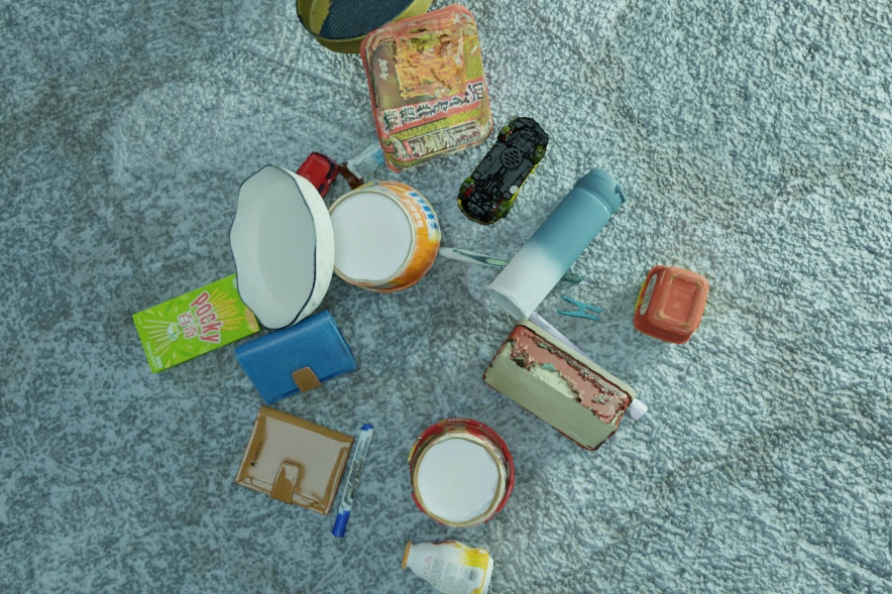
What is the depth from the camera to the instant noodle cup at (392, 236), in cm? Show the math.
Edge pixels: (333, 235), (441, 235)
Actual span parallel to the image plane ≈ 13.7 cm
Apparent span = 441 − 333 = 108 px
Focal length ≈ 930 px
Depth = focal length × actual span ÷ apparent span = 930 × 13.7 ÷ 108 = 118.0 cm
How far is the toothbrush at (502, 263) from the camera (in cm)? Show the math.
Edge pixels: (438, 250), (582, 279)
Actual span parallel to the image plane ≈ 19.3 cm
Apparent span = √((582 − 438)² + (279 − 250)²) = 147 px
Depth = focal length × actual span ÷ apparent span = 930 × 19.3 ÷ 147 = 122.1 cm
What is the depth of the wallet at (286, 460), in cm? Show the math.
Edge pixels: (248, 443), (342, 476)
Actual span parallel to the image plane ≈ 12.9 cm
Apparent span = √((342 − 248)² + (476 − 443)²) = 100 px
Depth = focal length × actual span ÷ apparent span = 930 × 12.9 ÷ 100 = 120.0 cm
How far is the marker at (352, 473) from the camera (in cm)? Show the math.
Edge pixels: (367, 423), (336, 537)
Actual span parallel to the image plane ≈ 15.2 cm
Apparent span = √((367 − 336)² + (537 − 423)²) = 118 px
Depth = focal length × actual span ÷ apparent span = 930 × 15.2 ÷ 118 = 119.8 cm
